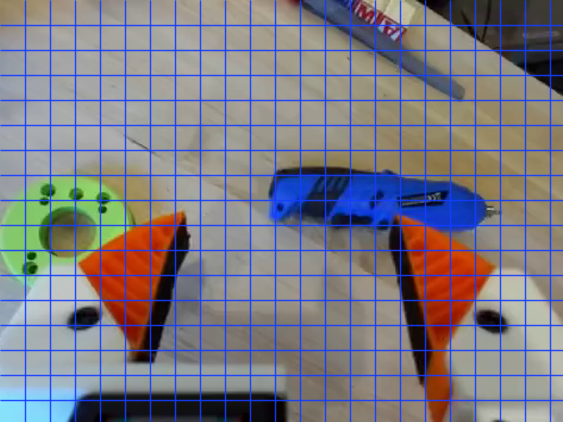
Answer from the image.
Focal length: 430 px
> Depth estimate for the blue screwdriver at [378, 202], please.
about 0.352 m
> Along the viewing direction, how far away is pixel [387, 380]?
about 0.370 m
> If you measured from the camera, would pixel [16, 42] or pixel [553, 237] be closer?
pixel [16, 42]
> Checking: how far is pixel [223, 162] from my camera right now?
about 0.378 m
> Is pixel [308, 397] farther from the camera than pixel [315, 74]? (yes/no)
no
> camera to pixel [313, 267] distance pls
about 0.377 m
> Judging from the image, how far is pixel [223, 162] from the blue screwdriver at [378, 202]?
about 0.138 m
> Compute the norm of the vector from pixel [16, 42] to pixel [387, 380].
about 0.424 m
